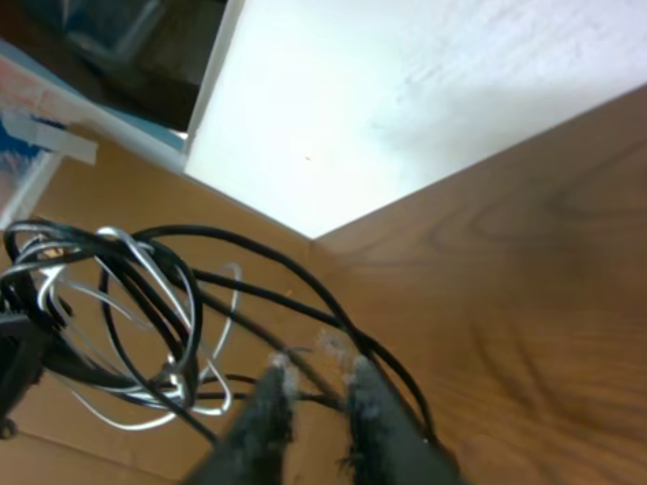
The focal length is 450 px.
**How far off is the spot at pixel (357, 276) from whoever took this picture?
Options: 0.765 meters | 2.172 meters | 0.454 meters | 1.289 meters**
0.765 meters

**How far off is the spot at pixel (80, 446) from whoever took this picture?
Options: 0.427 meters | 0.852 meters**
0.852 meters

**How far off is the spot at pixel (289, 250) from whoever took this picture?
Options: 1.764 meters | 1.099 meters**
1.099 meters

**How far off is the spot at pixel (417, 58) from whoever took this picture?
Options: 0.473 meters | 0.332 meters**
0.473 meters

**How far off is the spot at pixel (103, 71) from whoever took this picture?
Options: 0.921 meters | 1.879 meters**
0.921 meters

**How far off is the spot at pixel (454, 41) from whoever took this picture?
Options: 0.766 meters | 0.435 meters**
0.435 meters

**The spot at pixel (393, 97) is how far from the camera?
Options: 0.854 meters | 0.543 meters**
0.543 meters

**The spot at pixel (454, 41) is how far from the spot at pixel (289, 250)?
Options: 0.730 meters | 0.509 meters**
0.730 meters

